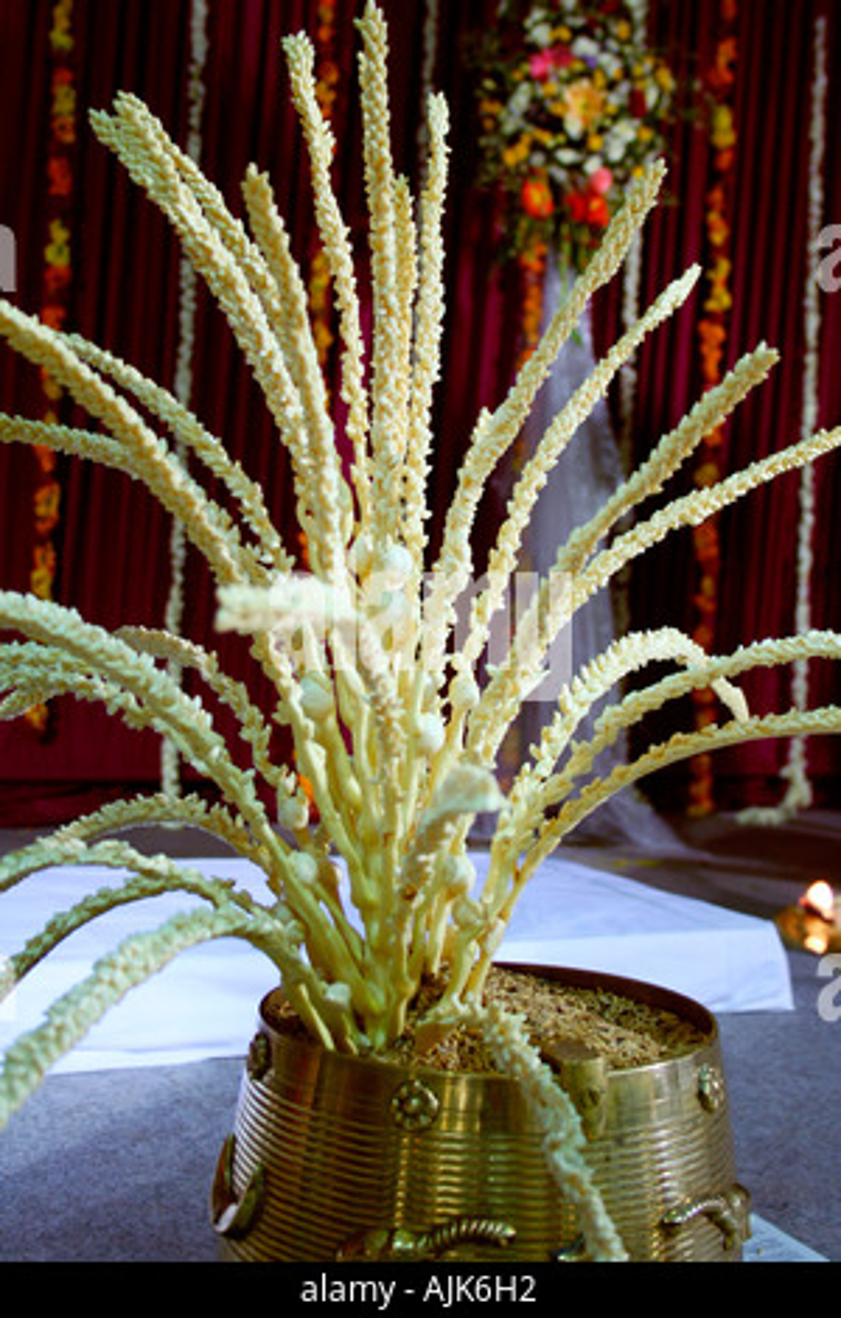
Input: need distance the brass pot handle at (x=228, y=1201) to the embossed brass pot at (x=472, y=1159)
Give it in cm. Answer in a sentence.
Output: The vector from the brass pot handle at (x=228, y=1201) to the embossed brass pot at (x=472, y=1159) has a length of 15.0 cm.
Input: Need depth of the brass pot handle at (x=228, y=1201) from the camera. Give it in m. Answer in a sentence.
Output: The distance between the lens and the brass pot handle at (x=228, y=1201) is 0.948 m.
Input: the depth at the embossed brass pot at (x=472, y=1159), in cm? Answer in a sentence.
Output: From the lens, the embossed brass pot at (x=472, y=1159) is about 87.3 cm away.
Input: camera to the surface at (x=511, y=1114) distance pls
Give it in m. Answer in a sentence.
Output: The distance between the lens and the surface at (x=511, y=1114) is 0.875 m.
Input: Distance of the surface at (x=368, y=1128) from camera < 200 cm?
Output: yes
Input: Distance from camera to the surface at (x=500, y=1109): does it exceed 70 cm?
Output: yes
